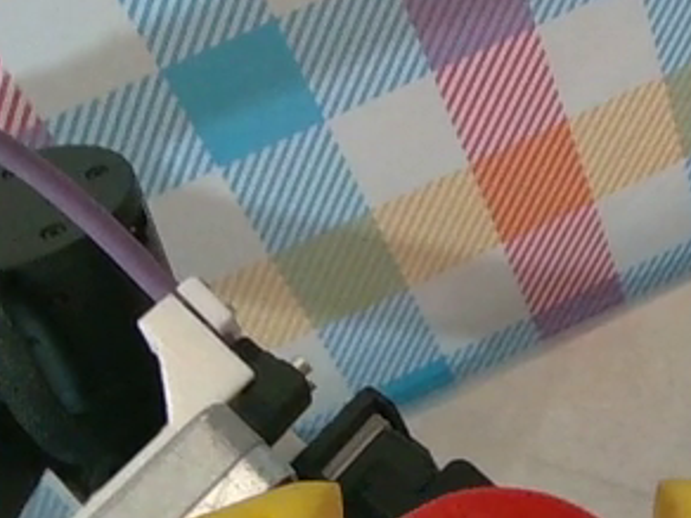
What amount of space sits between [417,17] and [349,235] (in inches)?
7.36

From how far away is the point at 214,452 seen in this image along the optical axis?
0.662 feet

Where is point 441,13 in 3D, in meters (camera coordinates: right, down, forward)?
(0.070, -0.180, 0.665)

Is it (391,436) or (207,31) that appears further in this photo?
(207,31)

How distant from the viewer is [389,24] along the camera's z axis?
0.665 meters

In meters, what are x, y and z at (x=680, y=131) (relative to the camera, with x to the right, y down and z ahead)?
(0.285, -0.108, 0.756)

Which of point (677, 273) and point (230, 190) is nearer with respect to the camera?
point (230, 190)

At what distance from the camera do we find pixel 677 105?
0.741 m

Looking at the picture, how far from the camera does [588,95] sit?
72.2 centimetres

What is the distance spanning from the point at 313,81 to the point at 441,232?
17.4 centimetres

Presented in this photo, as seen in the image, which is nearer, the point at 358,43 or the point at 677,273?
the point at 358,43

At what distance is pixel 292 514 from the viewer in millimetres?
85

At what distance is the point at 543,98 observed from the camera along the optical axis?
0.717 m

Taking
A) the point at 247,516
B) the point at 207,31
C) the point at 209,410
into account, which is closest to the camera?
the point at 247,516

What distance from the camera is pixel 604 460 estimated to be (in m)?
0.671

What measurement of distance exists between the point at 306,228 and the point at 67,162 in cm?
46.4

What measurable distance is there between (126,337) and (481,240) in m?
0.538

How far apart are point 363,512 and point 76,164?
13.0 centimetres

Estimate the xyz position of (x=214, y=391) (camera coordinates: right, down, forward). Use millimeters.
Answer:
(-28, 28, 212)

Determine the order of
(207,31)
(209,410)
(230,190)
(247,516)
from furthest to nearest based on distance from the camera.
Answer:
(230,190) > (207,31) > (209,410) > (247,516)

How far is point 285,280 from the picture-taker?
77.0 centimetres

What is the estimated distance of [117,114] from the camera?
673 mm

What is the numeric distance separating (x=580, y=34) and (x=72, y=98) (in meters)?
0.373
